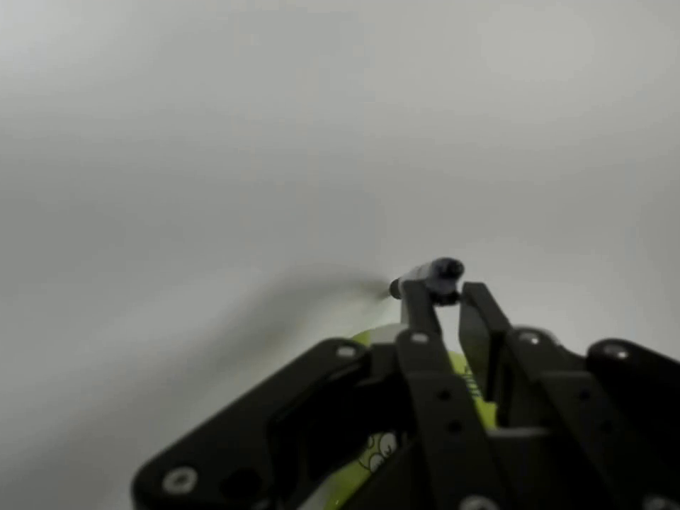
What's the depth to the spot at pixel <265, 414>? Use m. 0.099
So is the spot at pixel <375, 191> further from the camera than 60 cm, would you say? No.
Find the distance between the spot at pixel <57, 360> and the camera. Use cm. 17.9
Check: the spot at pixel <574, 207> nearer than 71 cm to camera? Yes.
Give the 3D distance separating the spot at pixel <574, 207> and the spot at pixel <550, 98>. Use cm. 9.8
